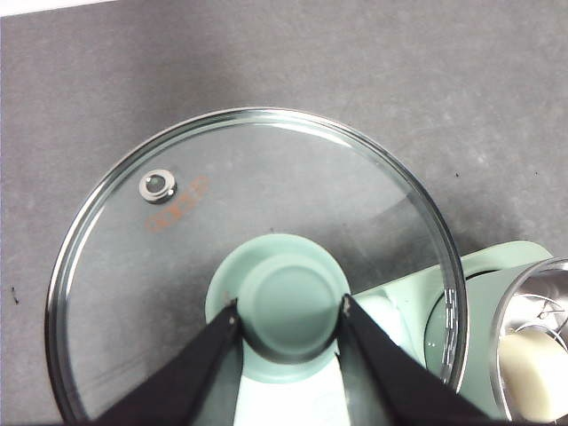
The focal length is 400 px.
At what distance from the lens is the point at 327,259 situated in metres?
0.122

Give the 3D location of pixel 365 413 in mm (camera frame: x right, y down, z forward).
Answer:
(16, 43, 87)

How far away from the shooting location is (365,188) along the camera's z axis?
1.386 feet

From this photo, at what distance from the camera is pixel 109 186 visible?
0.146m

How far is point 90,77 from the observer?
411 millimetres

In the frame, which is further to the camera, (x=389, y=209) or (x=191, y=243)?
(x=389, y=209)

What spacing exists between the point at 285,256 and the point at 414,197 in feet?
0.245

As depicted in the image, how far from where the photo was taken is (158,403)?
72 mm

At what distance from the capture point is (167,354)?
36.1 cm

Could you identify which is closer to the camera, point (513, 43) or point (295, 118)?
point (295, 118)

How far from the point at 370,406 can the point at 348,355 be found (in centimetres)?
1.6

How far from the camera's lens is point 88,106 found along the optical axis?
1.324 feet

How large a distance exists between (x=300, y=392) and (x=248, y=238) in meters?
0.240

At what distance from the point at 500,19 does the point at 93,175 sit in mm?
530

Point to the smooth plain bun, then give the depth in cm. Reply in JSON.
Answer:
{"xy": [532, 377], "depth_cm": 28.7}

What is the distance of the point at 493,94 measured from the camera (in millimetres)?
495

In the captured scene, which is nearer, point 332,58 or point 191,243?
point 191,243

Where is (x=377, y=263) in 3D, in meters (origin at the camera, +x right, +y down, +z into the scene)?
(0.087, 0.050, 0.402)
